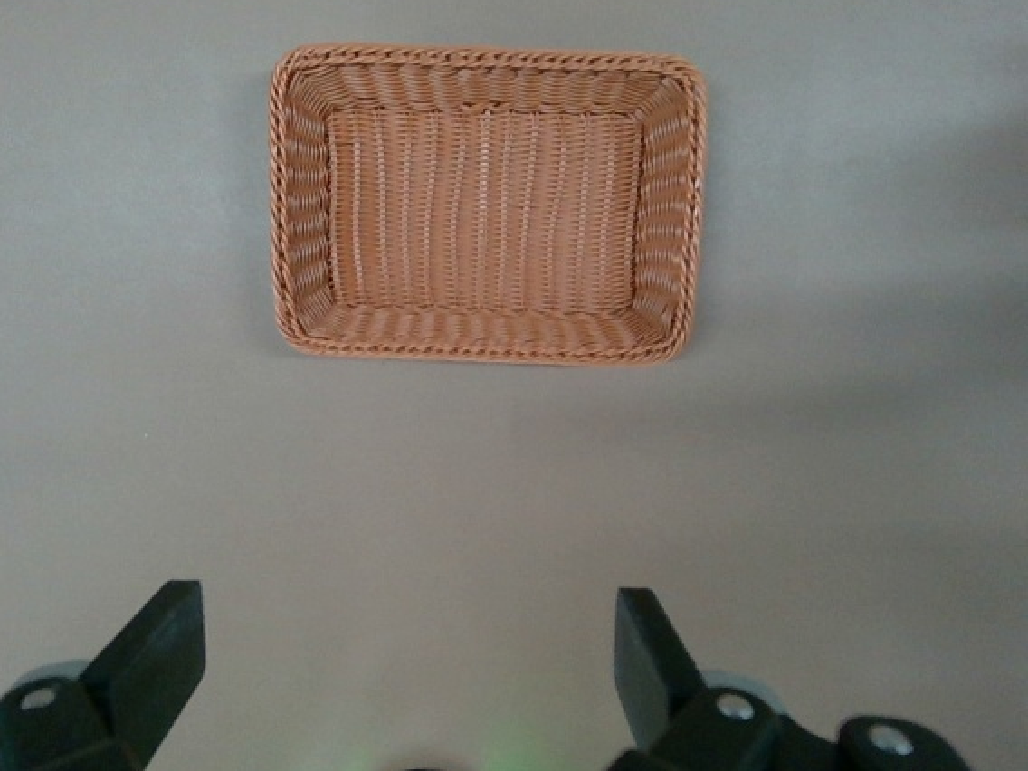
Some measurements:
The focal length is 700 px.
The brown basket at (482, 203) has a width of 34 cm.
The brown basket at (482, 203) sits 62 cm from the camera.
